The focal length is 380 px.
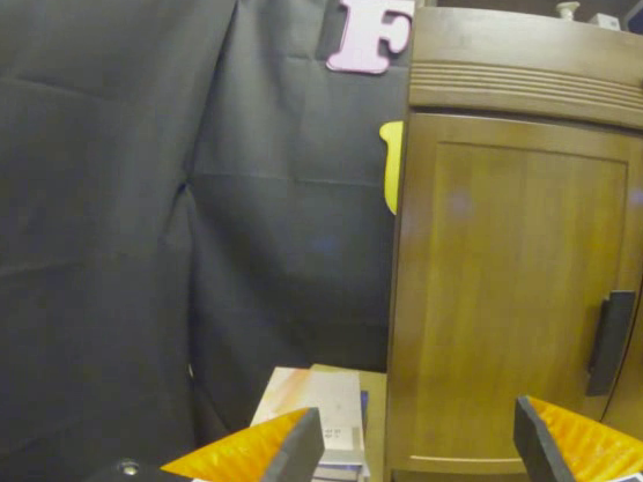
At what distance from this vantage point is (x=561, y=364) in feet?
1.040

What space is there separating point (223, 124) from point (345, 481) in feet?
3.575

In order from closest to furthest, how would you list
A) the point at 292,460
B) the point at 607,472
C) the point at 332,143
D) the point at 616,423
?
the point at 607,472 < the point at 292,460 < the point at 616,423 < the point at 332,143

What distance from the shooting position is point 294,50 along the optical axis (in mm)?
1010

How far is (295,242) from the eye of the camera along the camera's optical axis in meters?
1.058

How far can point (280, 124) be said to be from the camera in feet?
3.404

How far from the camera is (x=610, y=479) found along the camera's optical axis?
54mm

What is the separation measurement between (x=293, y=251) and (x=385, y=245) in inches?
10.59

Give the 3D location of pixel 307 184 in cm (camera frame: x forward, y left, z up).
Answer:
(102.9, 4.4, 17.8)

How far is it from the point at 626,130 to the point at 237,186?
100.4 cm

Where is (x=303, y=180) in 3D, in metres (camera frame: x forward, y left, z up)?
(1.031, 0.055, 0.190)

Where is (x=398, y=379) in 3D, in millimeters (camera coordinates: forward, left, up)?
(383, -79, -178)

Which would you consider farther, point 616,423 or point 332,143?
point 332,143

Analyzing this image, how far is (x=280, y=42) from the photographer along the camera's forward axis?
40.13 inches

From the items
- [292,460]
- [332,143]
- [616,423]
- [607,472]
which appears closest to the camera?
[607,472]

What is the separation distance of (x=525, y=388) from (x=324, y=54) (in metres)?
1.085

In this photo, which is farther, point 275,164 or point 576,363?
point 275,164

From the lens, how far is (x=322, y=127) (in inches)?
39.41

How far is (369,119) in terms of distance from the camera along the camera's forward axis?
3.148ft

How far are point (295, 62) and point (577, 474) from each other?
3.870 ft

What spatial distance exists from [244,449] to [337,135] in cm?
97.7

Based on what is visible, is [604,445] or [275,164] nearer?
[604,445]

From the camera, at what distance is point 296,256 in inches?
41.81
